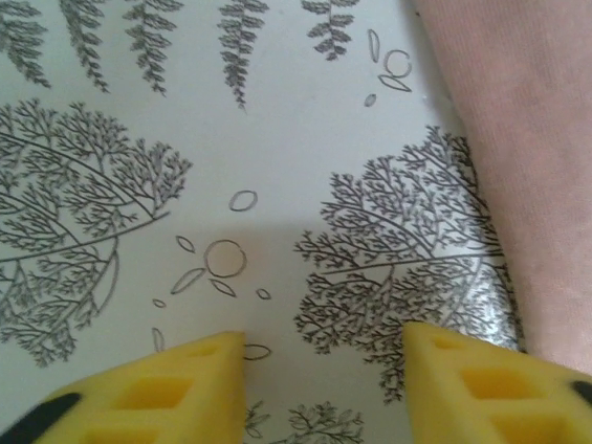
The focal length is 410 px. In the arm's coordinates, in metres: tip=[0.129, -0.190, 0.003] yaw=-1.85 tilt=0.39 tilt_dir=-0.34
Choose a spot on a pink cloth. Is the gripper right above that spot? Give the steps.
Pink cloth: at (538, 24)
Going straight down, the gripper lands at: (324, 342)
Error right in the image ~ 0.046 m
Error up in the image ~ 0.071 m
Image right, in the arm's axes = (cos(yaw), sin(yaw)) = (cos(-1.85), sin(-1.85)) = (-0.276, -0.961)
Image up, in the arm's axes = (-sin(yaw), cos(yaw)) = (0.961, -0.276)
Move = error right * image right + error up * image up = 0.046 * (-0.276, -0.961) + 0.071 * (0.961, -0.276) = (0.056, -0.064) m
Goal = tip + move = (0.129, -0.190) + (0.056, -0.064) = (0.185, -0.254) m
Distance to move = sqrt(0.056**2 + (-0.064)**2) = 0.085 m
Lined up (within 0.02 m)? 0.085 >= 0.02, so no
